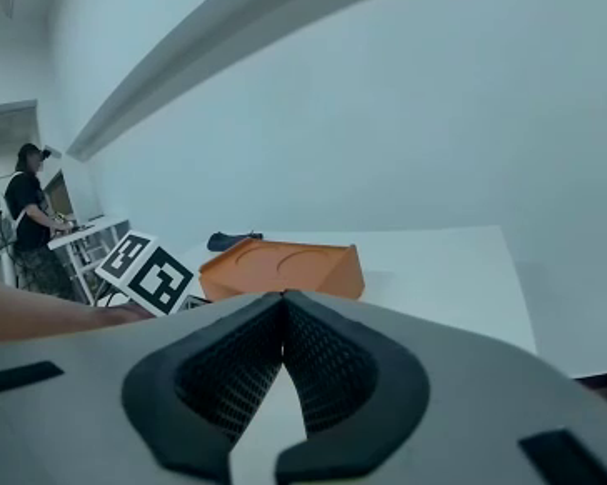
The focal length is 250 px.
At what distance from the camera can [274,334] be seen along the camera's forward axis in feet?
0.362

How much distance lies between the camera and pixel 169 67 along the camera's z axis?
83.6 cm

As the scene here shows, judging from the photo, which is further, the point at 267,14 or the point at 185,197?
the point at 185,197

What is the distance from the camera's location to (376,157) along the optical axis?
64.0cm

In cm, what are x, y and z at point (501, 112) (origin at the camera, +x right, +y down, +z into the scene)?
(46.4, -26.4, 44.2)

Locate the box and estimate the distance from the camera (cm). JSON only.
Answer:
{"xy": [280, 270], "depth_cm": 39.4}

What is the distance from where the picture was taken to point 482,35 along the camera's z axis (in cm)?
37.1

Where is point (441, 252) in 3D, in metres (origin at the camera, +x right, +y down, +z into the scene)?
(0.257, 0.029, 0.456)

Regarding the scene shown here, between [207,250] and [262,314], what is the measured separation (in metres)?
0.687

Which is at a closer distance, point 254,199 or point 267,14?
point 267,14

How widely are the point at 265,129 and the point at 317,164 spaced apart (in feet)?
0.719

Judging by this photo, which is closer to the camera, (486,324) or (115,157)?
(486,324)

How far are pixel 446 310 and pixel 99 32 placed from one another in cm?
182.9

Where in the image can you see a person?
[30, 195]

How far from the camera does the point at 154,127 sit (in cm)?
107.5

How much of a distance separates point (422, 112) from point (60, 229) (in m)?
2.306

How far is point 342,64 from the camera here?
1.808 feet

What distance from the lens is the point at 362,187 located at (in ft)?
2.300

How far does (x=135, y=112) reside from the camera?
1.118 metres
